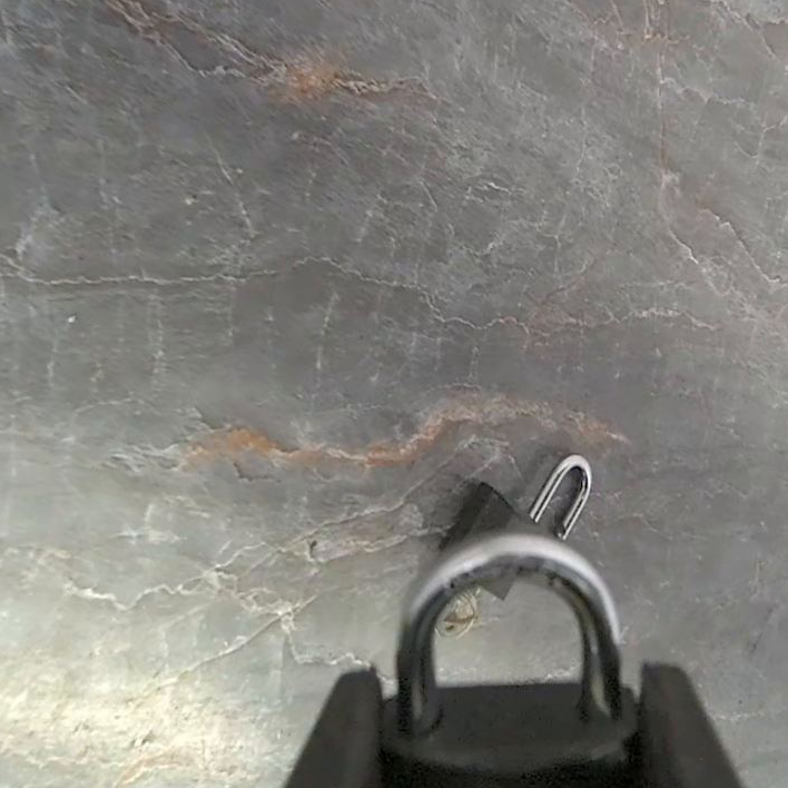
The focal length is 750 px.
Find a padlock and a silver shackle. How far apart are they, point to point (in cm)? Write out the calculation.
Padlock: at (508, 762), depth ≈ 7.9 cm
Silver shackle: at (500, 554), depth ≈ 8.6 cm
Offset across the image ≈ 1.8 cm
Depth offset = 8.6 − 7.9 = 0.7 cm
Distance = √(offset across the image² + depth offset²) = √(1.8² + 0.7²) = 1.9 cm
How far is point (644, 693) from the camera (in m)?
0.09
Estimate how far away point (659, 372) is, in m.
0.32
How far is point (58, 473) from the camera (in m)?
0.19
